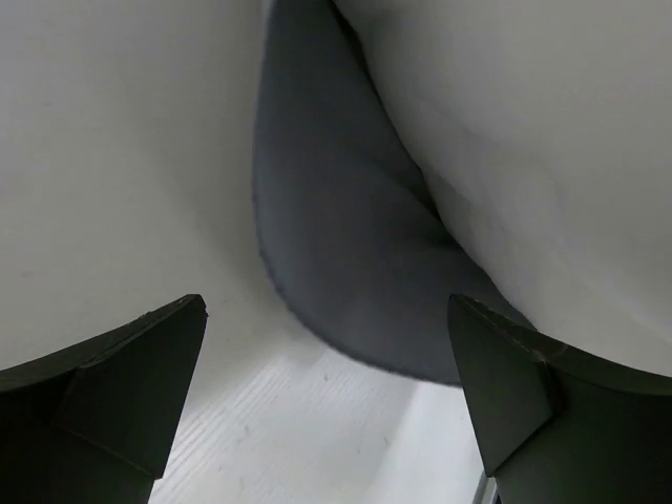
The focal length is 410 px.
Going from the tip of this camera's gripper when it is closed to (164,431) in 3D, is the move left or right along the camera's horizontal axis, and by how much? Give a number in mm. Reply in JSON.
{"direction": "left", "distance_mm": 44}

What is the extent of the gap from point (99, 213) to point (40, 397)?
13.1 cm

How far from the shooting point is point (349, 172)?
0.922 ft

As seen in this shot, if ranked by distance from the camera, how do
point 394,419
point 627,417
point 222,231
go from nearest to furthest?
point 627,417 < point 222,231 < point 394,419

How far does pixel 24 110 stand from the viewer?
0.164 meters

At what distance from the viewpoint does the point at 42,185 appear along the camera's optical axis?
0.542 feet

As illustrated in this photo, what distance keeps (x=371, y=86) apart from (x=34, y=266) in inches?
9.30

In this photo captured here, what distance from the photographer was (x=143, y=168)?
198 mm

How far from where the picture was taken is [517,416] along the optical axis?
3.66 inches

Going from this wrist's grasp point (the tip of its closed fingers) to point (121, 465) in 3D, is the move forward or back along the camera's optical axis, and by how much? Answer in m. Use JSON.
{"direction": "back", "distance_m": 0.055}

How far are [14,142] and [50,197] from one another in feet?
0.079

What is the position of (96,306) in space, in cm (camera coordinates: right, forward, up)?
(-10.4, 17.5, -2.1)

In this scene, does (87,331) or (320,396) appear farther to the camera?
(320,396)

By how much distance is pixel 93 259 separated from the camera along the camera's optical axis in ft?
0.579

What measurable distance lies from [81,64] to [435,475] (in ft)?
1.284

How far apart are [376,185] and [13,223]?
21.3 cm

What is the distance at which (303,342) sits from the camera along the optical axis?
26.5 centimetres

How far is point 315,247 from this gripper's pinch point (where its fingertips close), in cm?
10.2

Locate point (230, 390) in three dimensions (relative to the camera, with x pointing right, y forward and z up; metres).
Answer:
(-0.058, 0.219, -0.071)

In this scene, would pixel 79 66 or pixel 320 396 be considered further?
pixel 320 396

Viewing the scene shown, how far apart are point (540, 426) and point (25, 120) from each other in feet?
0.675

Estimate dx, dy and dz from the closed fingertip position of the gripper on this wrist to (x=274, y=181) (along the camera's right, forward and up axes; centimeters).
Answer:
(-3.0, 8.1, 5.9)

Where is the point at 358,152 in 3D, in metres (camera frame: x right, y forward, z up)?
(0.014, 0.290, 0.074)

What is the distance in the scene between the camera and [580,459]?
0.226 ft

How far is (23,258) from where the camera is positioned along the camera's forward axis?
0.518 ft

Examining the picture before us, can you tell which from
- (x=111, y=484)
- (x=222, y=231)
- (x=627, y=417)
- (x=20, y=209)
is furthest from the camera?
(x=222, y=231)

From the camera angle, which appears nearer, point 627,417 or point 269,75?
point 627,417
